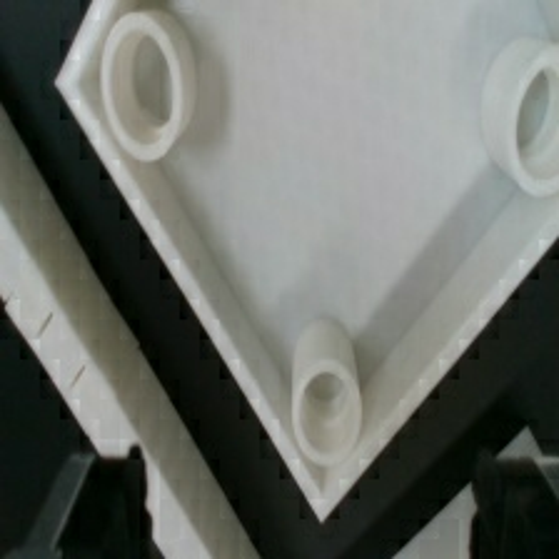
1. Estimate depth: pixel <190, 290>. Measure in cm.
roughly 16.6 cm
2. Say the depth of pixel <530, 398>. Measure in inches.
roughly 7.8 in
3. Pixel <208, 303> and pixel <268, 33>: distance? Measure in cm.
roughly 6.9 cm
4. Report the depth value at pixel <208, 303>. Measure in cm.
roughly 16.8 cm
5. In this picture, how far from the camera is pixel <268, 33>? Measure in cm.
roughly 16.7 cm
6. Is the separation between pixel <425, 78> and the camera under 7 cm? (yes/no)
no
